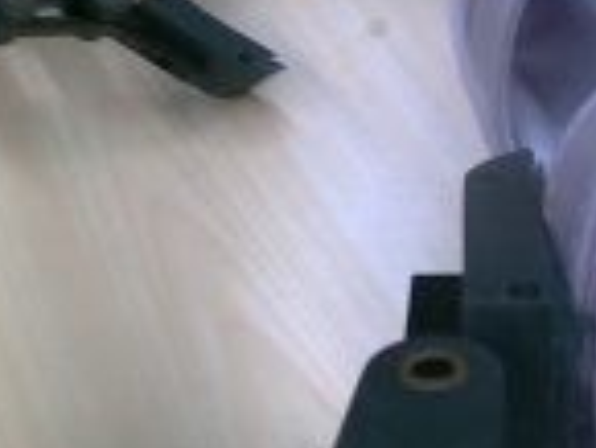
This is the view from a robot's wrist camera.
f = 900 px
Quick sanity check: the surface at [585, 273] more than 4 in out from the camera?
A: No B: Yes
A
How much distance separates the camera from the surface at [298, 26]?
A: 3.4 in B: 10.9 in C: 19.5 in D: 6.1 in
B
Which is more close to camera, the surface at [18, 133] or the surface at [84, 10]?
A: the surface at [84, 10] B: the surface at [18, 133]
A
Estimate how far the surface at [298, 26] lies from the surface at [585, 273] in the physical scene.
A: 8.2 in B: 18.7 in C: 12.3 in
A
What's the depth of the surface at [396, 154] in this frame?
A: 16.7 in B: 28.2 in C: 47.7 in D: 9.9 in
D
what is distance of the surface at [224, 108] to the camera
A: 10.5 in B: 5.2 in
A
